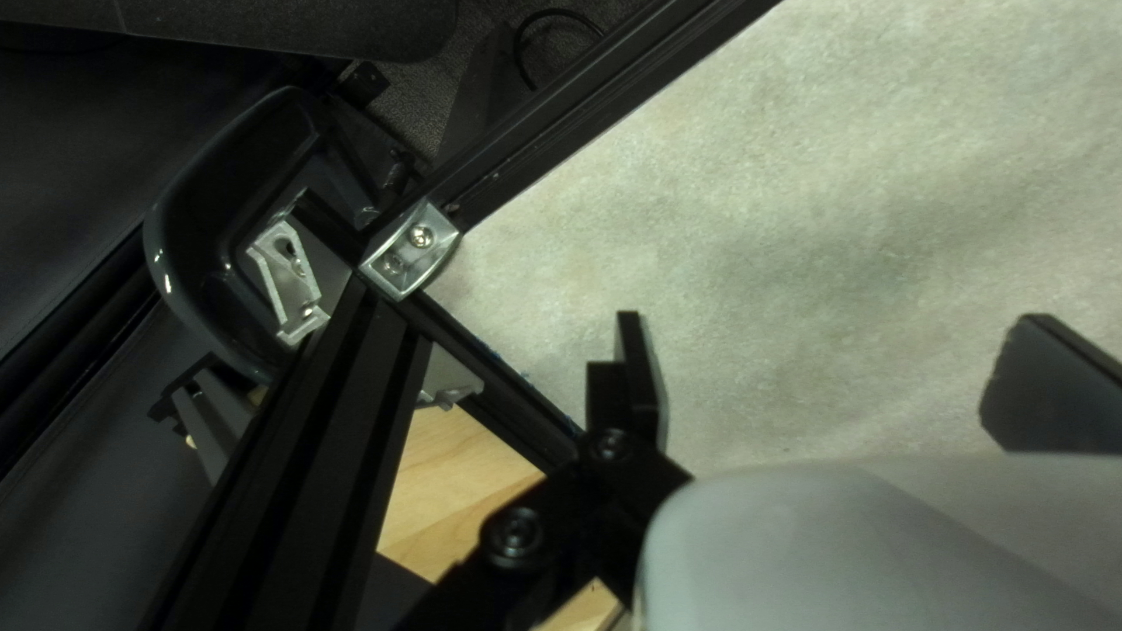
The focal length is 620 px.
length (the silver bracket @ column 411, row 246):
3.5 cm.
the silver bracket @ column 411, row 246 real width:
2.3 cm.
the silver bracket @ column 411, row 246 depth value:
22.6 cm.
